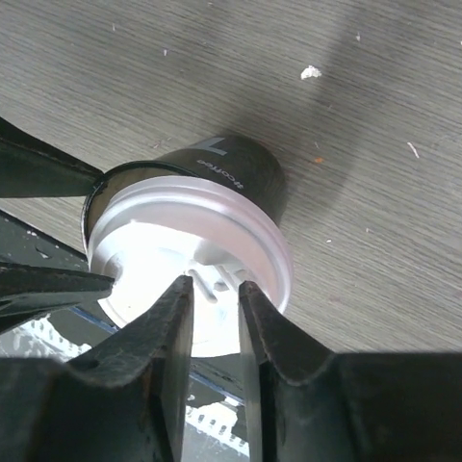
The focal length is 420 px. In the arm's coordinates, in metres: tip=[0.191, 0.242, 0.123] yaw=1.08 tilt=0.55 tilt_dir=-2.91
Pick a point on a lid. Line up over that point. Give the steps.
Lid: at (191, 241)
Going straight down, the gripper lands at: (216, 284)
Gap right in the image ≈ -0.008 m
Gap up in the image ≈ 0.017 m
Image right, in the arm's axes = (cos(yaw), sin(yaw)) = (cos(1.08), sin(1.08)) = (0.471, 0.882)
Image up, in the arm's axes = (-sin(yaw), cos(yaw)) = (-0.882, 0.471)
Move = gap right * image right + gap up * image up = -0.008 * (0.471, 0.882) + 0.017 * (-0.882, 0.471) = (-0.019, 0.001) m
New position = tip + move = (0.191, 0.242) + (-0.019, 0.001) = (0.172, 0.243) m
Distance to move = sqrt((-0.019)^2 + 0.001^2) = 0.019 m
Lined up before the move (within 0.02 m)? 0.019 < 0.02, so yes
